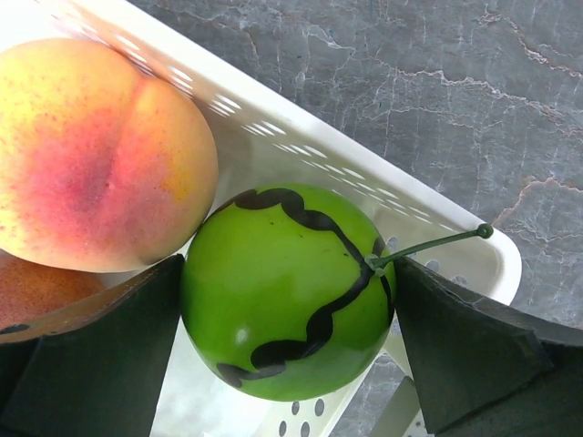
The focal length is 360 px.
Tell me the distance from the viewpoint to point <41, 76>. 9.6 cm.
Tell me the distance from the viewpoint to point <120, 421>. 9.2 cm.
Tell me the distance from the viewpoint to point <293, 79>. 17.1 cm.
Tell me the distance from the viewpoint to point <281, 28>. 16.4 cm.
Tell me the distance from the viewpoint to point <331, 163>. 12.0 cm.
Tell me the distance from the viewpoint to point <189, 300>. 11.6 cm.
